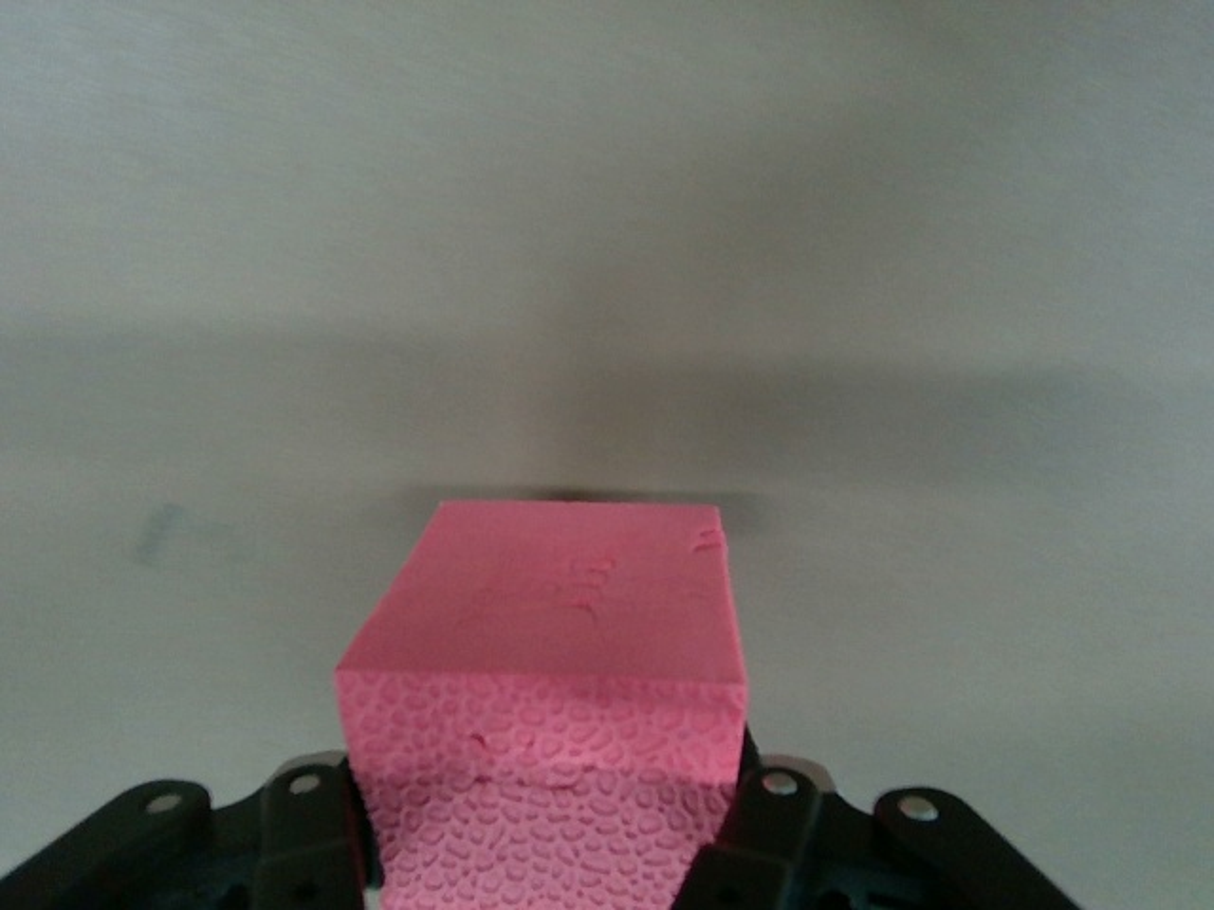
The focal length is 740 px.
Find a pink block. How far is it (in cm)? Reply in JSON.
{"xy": [541, 683], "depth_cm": 10.6}
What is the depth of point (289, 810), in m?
0.106
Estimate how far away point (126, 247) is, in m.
0.168
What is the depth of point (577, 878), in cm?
11.6
